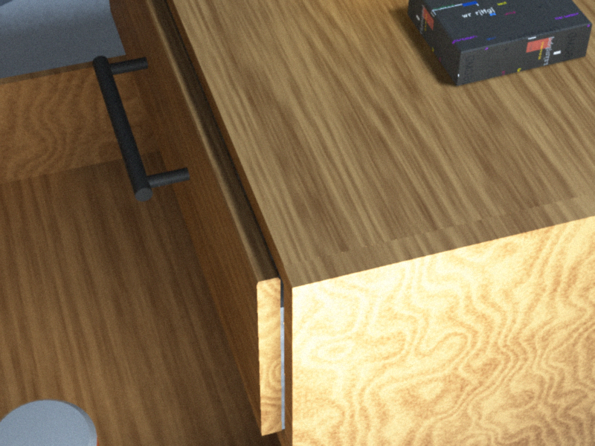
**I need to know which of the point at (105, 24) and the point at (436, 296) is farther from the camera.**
the point at (105, 24)

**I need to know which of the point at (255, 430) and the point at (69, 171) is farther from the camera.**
the point at (69, 171)

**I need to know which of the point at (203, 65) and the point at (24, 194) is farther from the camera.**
the point at (24, 194)

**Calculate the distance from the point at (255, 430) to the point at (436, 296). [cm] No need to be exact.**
approx. 30 cm

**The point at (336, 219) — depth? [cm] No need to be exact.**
approx. 62 cm

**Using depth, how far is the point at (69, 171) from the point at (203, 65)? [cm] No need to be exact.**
approx. 40 cm

